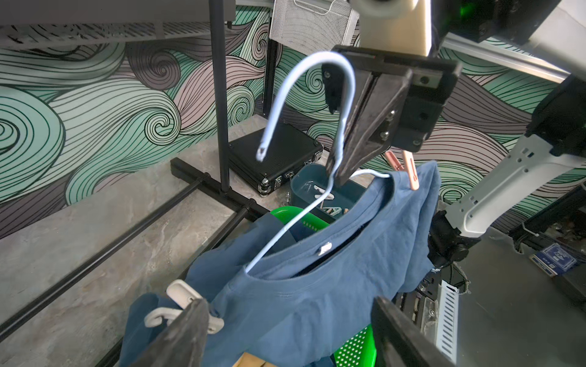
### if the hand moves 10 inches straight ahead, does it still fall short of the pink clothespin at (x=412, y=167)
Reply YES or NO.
NO.

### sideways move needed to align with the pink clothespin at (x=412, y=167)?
Taken left-right from the claw, the pink clothespin at (x=412, y=167) is located 14.8 centimetres to the right.

